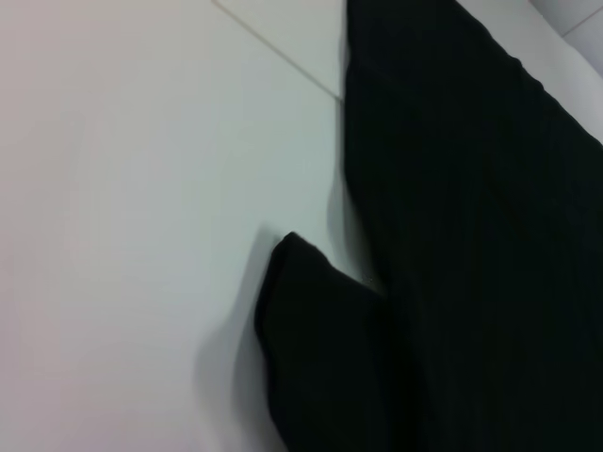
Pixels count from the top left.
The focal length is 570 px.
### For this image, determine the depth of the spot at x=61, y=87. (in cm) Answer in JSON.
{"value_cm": 20.9}

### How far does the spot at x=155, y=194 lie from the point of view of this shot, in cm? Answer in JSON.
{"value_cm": 21.5}

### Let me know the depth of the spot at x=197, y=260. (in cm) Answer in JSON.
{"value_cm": 21.3}

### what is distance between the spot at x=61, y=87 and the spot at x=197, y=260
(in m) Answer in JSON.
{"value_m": 0.079}

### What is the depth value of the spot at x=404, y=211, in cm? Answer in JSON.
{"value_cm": 32.5}

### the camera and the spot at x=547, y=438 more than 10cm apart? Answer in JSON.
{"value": true}

